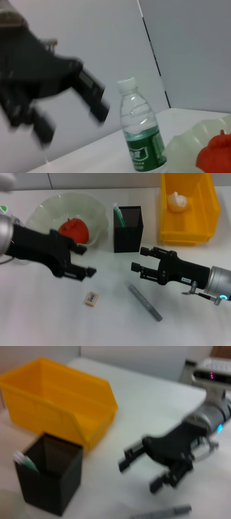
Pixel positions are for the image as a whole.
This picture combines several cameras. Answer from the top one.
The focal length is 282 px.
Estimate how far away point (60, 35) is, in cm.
80.6
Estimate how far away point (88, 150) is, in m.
0.76
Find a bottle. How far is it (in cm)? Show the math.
Pixel: (139, 136)
Edges: (124, 137), (158, 126)
Size in pixels = sqrt((158 - 124)^2 + (137 - 126)^2) = 36 px
Real size: about 5.9 cm
Distance from the camera = focal length * real size / size in pixels = 282 * 5.9 / 36 = 46.2 cm
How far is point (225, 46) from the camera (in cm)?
66.3
